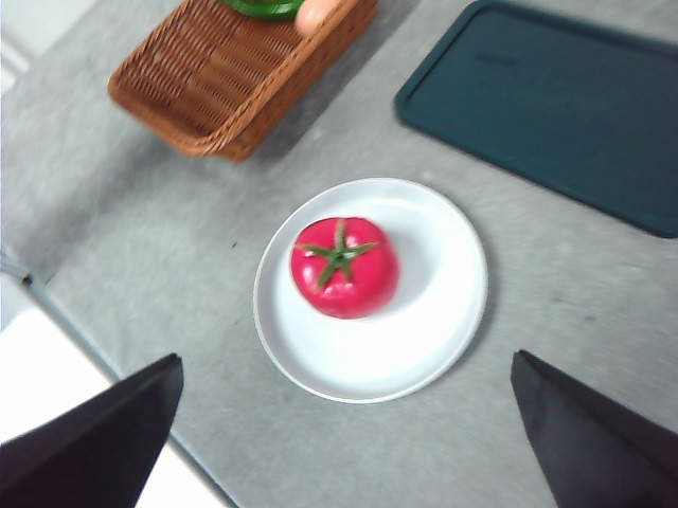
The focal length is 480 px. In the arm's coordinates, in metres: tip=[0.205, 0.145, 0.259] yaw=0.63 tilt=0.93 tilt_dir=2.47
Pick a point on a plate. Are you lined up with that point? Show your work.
Plate: pixel (424, 339)
Where the gripper would land if it went straight down: (461, 462)
Offset right in the image ≈ -0.017 m
Offset up in the image ≈ 0.083 m
Image right, in the arm's axes = (cos(yaw), sin(yaw)) = (cos(0.63), sin(0.63)) = (0.808, 0.589)
Image up, in the arm's axes = (-sin(yaw), cos(yaw)) = (-0.589, 0.808)
Move = offset right · image right + offset up · image up = -0.017 · (0.808, 0.589) + 0.083 · (-0.589, 0.808) = (-0.063, 0.057) m
Goal = tip + move = (0.205, 0.145) + (-0.063, 0.057) = (0.142, 0.202) m
Distance to move = √((-0.063)² + 0.057²) = 0.085 m
Lined up (within 0.02 m)? 0.085 ≥ 0.02, so no
